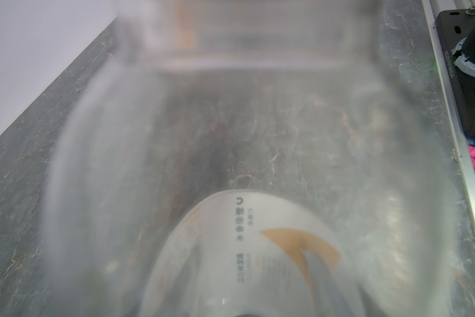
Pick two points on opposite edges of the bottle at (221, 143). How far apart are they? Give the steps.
True size ≈ 51.7 cm
Endpoints: (58, 143), (434, 143)
Size in the image = 434 - 58 = 376 px
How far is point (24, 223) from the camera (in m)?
0.26
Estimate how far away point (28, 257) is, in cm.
22.9
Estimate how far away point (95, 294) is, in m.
0.19
